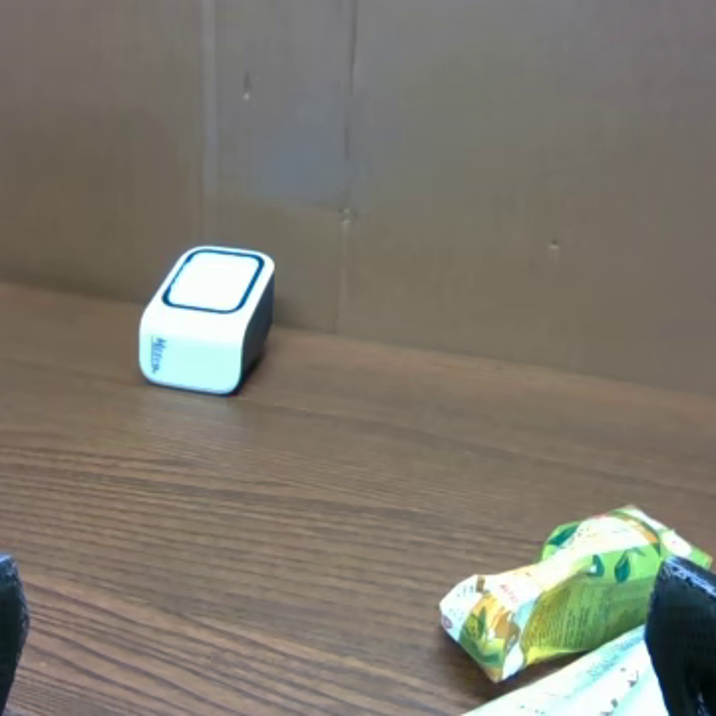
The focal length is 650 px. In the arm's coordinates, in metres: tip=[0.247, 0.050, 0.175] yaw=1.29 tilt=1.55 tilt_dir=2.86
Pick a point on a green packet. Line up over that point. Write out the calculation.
Green packet: at (539, 613)
Where the gripper would land: below the image
Error right in the image ≈ 0.101 m
Error up in the image ≈ 0.140 m
Image right, in the arm's axes = (cos(yaw), sin(yaw)) = (cos(1.29), sin(1.29)) = (0.277, 0.961)
Image up, in the arm's axes = (-sin(yaw), cos(yaw)) = (-0.961, 0.277)
Move = error right × image right + error up × image up = 0.101 × (0.277, 0.961) + 0.140 × (-0.961, 0.277) = (-0.107, 0.136) m
Goal = tip + move = (0.247, 0.050) + (-0.107, 0.136) = (0.140, 0.186) m
Distance to move = √((-0.107)² + 0.136²) = 0.173 m
Lined up before the move (within 0.02 m)? 0.173 ≥ 0.02, so no
